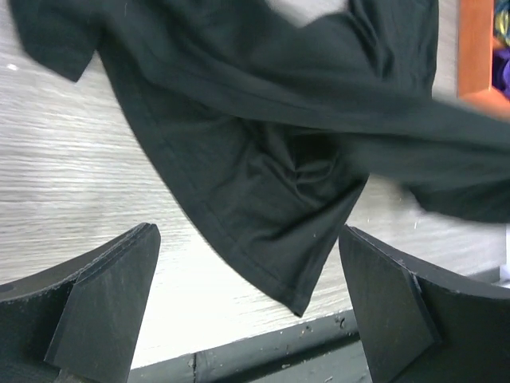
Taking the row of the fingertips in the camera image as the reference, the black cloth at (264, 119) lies above it.
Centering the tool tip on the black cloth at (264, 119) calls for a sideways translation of 1.2 cm right.
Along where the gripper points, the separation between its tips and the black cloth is 13.8 cm.
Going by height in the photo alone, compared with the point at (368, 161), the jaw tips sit lower.
